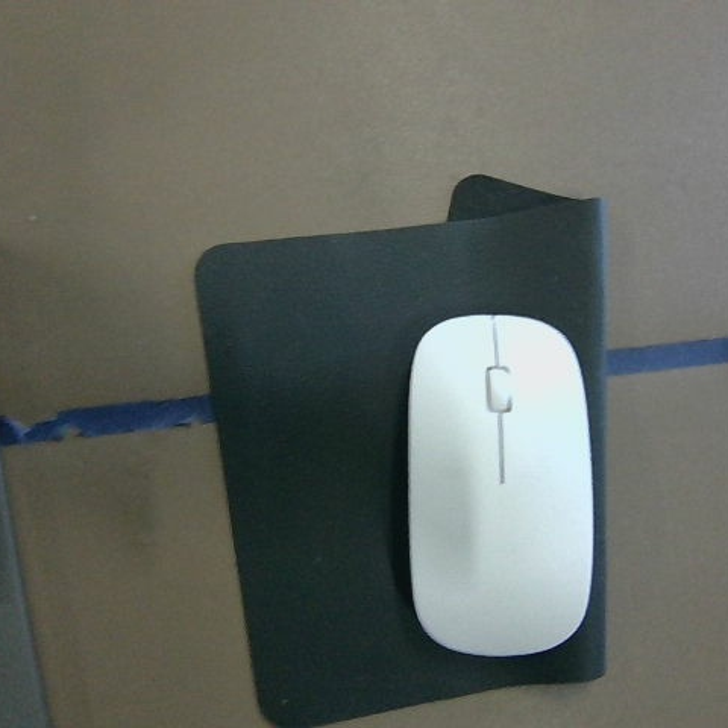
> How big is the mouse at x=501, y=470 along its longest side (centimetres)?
11.0 cm
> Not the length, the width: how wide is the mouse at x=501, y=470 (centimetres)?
6.0 cm
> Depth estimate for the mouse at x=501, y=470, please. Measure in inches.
8.8 in
